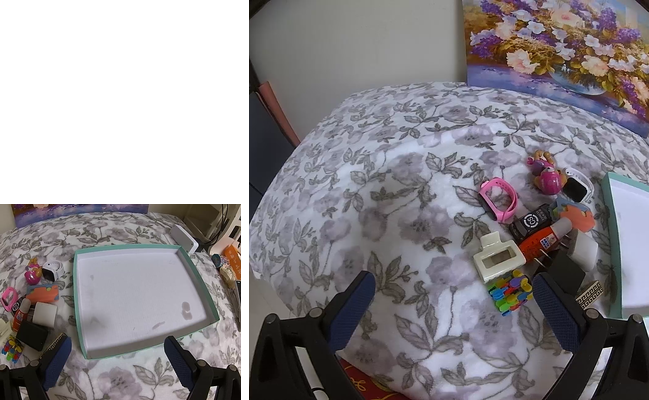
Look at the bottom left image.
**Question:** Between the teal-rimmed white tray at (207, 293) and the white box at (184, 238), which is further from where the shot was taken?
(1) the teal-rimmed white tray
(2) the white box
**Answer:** (2)

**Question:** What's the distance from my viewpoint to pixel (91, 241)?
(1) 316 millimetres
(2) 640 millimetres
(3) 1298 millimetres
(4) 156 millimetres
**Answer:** (1)

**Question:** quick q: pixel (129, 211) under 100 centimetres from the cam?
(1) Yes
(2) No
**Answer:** (1)

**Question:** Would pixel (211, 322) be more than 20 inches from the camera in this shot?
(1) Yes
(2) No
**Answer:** (2)

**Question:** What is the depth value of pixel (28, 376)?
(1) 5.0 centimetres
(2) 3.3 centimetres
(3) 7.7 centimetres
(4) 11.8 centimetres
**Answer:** (1)

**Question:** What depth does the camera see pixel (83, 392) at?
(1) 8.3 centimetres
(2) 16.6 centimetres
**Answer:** (2)

